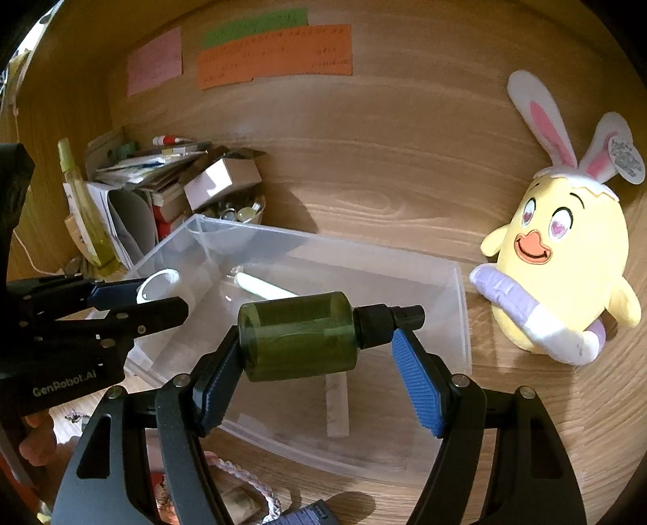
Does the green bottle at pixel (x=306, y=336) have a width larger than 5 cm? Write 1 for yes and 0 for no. 0
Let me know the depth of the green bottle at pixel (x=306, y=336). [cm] 10.4 cm from the camera.
